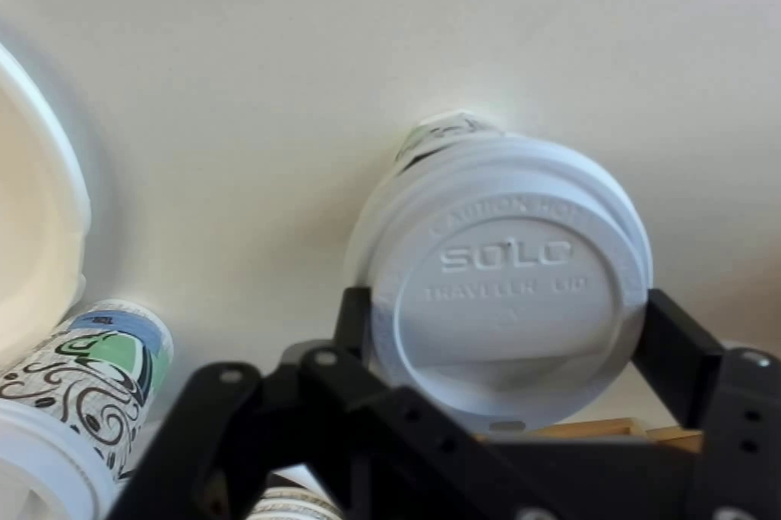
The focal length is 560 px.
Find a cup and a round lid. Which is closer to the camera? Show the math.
Cup: pixel (18, 447), depth ~ 21.5 cm
Round lid: pixel (501, 259), depth ~ 15.1 cm
Compare the depths: 15.1 < 21.5
Closer to the camera: round lid
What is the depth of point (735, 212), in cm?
29.9
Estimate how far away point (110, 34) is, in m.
0.26
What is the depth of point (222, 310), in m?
0.33
